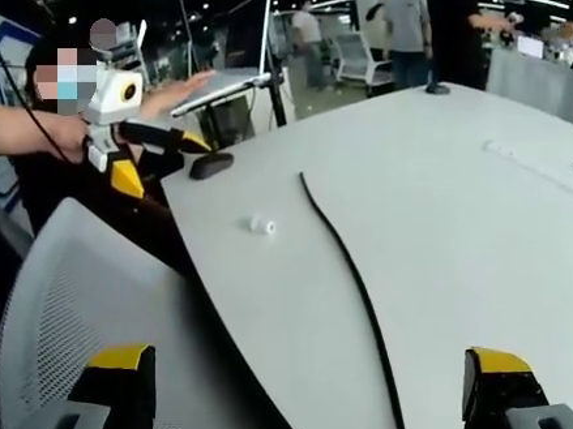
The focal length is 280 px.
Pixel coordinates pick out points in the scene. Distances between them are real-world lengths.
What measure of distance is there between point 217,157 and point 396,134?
1.293 ft

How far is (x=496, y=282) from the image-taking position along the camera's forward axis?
0.227m

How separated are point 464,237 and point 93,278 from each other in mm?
434

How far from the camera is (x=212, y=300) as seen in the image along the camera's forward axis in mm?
293

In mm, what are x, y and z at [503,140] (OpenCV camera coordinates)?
(504, -178, 483)

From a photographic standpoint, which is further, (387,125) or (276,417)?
(387,125)

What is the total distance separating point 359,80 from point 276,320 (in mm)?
2672

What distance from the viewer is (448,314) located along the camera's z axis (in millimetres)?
218

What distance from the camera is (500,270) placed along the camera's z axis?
23.6 cm

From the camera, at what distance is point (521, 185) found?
0.342 meters

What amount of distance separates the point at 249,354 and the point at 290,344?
0.128 feet

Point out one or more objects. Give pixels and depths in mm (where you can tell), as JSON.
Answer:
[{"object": "gland", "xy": [259, 226], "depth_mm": 386}, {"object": "mesh chair", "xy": [92, 299]}, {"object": "cable", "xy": [362, 286]}]

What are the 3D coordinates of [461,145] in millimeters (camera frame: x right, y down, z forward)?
(365, -147, 483)

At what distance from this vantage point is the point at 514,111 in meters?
0.640

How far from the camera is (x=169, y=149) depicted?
0.327 metres

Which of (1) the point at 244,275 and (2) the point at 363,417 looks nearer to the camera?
(2) the point at 363,417

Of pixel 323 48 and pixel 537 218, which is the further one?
pixel 323 48

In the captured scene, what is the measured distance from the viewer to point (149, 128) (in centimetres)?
31.8
